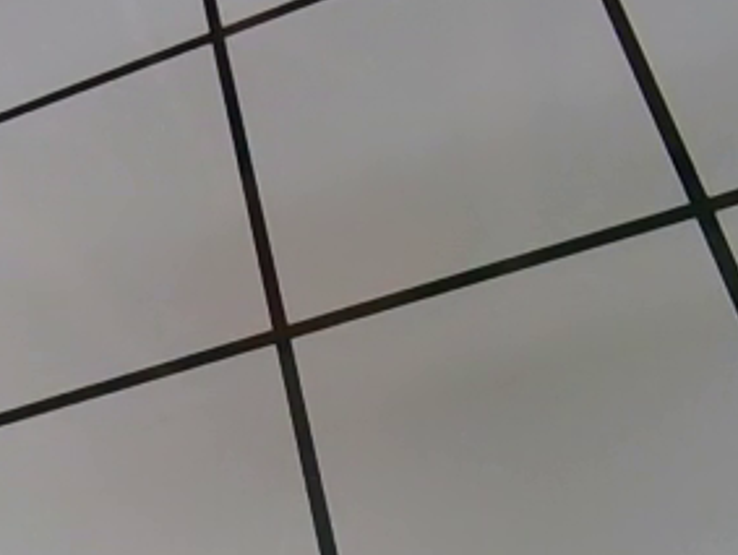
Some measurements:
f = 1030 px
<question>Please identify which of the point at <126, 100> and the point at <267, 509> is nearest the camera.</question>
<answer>Should be the point at <267, 509>.</answer>
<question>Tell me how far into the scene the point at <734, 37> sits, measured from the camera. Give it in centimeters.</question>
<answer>About 27.1 cm.</answer>
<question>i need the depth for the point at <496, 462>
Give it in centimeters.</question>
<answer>I'd estimate 23.1 cm.</answer>
